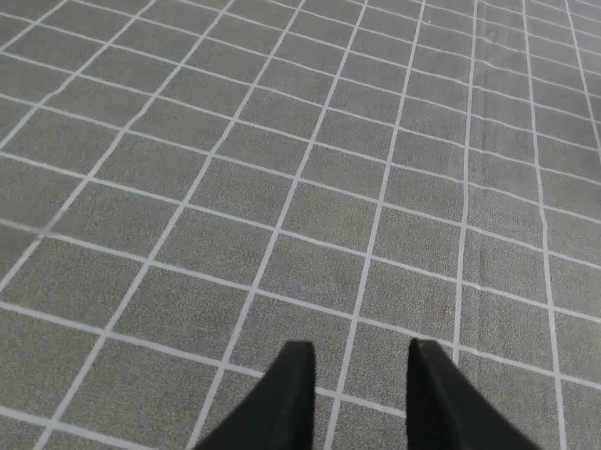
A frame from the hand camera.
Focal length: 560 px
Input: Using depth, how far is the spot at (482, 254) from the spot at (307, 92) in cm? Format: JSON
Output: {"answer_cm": 15.7}
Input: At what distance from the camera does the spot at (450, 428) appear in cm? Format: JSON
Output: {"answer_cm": 8.1}
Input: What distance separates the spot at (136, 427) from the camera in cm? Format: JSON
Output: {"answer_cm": 20.0}
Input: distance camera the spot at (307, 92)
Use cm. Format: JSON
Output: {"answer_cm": 36.8}
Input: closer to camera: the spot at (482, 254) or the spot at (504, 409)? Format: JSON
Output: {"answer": "spot at (504, 409)"}
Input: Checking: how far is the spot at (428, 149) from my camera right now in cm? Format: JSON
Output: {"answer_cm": 34.6}
